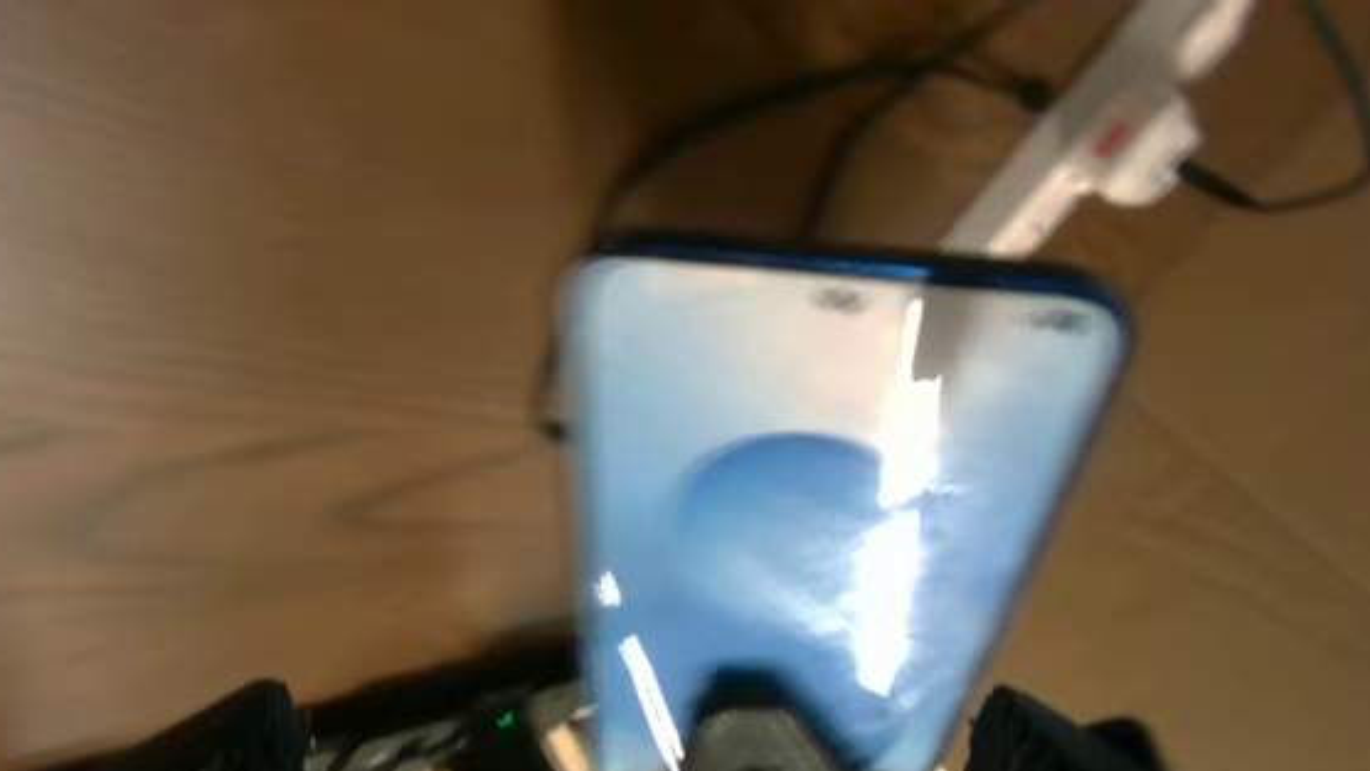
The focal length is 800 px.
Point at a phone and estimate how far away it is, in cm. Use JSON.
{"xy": [839, 405], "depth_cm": 11.4}
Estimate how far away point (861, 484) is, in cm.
12.1
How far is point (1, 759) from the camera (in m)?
0.311
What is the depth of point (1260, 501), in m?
0.671
